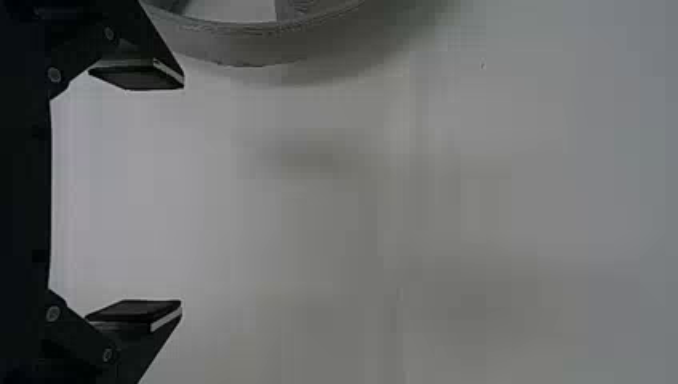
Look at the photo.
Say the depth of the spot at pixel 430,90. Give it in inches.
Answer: about 9.3 in
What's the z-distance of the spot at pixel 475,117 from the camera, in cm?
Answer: about 23.7 cm
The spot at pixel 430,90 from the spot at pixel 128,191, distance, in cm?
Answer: about 21.9 cm
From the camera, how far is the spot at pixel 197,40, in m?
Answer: about 0.193 m
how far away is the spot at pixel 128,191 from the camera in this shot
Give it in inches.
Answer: about 9.3 in
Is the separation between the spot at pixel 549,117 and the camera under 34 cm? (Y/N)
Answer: Y
